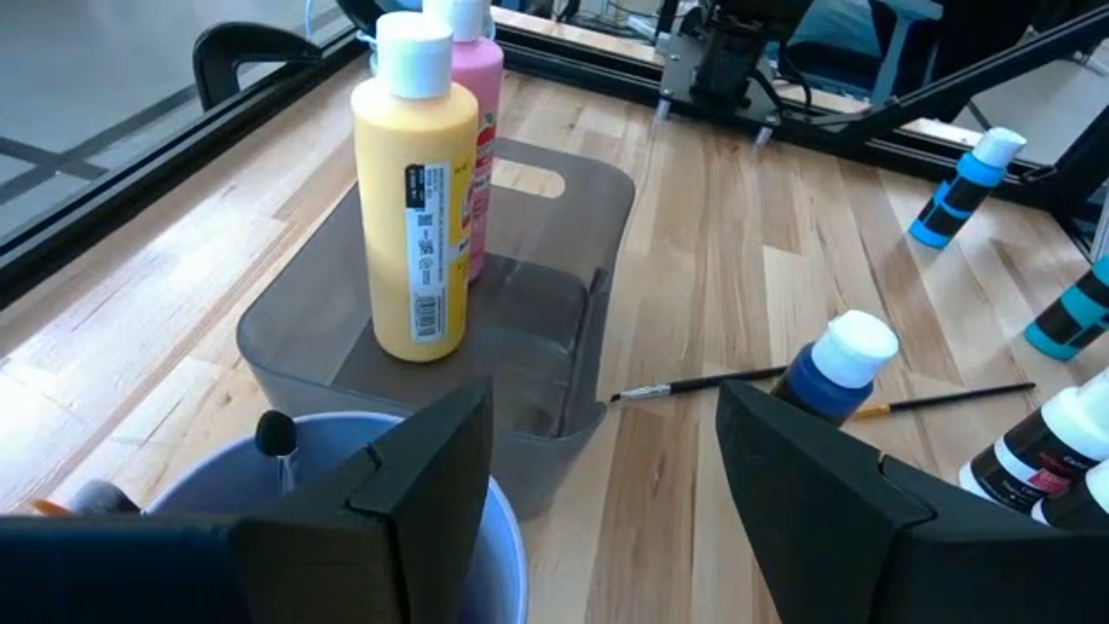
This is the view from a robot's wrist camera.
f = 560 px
If this image were mirrored top-to-bottom, would the yellow bottle at (413, 110) then be to the left or right of the white cap at (856, 345)?
1: left 2: right
Answer: 1
With the camera turning leftward, would whatever is at the centre of the current view leave the shot earlier or later than the white cap at (856, 345)?
1: later 2: earlier
Answer: 1
Reading the image from its top edge downward, does the yellow bottle at (413, 110) come after the white cap at (856, 345)?
1: yes 2: no
Answer: 2
